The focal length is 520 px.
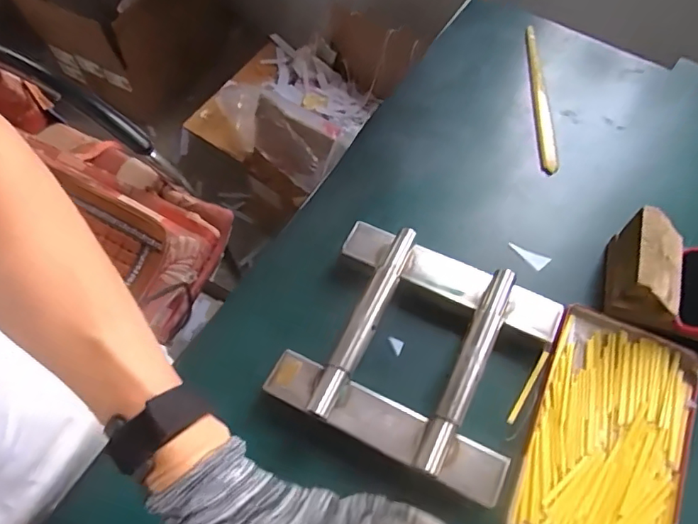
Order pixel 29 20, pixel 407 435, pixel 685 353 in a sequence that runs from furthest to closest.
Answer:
pixel 29 20
pixel 685 353
pixel 407 435

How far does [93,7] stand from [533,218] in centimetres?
124.4

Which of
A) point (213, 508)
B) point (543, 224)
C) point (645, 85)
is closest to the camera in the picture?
point (213, 508)

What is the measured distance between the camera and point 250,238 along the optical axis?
52.73 inches

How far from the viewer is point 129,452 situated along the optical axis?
10.89 inches

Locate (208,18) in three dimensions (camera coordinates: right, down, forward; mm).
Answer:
(-398, -686, 1473)

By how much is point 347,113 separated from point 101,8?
26.76 inches

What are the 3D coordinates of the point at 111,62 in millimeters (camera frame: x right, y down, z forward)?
(-572, -480, 1253)

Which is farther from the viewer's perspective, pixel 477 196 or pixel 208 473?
pixel 477 196

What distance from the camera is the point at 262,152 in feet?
3.250

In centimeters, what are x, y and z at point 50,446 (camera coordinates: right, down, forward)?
(-23.8, 14.7, 41.6)

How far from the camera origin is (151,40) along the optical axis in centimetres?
143.7

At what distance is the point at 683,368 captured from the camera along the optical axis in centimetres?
44.5

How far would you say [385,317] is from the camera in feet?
1.556

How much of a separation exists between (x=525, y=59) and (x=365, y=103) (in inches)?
23.37

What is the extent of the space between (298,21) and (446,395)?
47.55 inches

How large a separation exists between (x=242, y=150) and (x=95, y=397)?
88.2 cm

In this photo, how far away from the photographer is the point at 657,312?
0.440m

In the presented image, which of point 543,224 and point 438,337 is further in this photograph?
point 543,224

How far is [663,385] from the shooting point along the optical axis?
43.7 cm

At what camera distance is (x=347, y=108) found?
117.2cm

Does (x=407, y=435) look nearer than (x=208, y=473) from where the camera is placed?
No

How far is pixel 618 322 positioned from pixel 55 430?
1.585 ft
